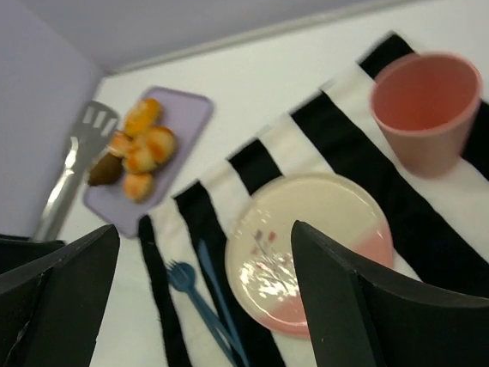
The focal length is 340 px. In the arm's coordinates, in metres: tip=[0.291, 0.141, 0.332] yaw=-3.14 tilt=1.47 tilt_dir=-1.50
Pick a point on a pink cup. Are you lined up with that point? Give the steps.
Pink cup: at (425, 108)
Where the gripper would land if lowered straight down: (358, 331)
Offset right in the image ≈ 0.129 m
Offset up in the image ≈ 0.197 m
Image right, in the arm's axes = (cos(yaw), sin(yaw)) = (cos(-3.14), sin(-3.14)) = (-1.000, -0.002)
Image up, in the arm's axes = (-sin(yaw), cos(yaw)) = (0.002, -1.000)
Move = offset right · image right + offset up · image up = 0.129 · (-1.000, -0.002) + 0.197 · (0.002, -1.000) = (-0.129, -0.197) m
Target = tip + move = (0.291, 0.141) + (-0.129, -0.197) = (0.162, -0.056) m
Distance to move = √((-0.129)² + (-0.197)²) = 0.235 m
Lined up (within 0.02 m)? 0.235 ≥ 0.02, so no
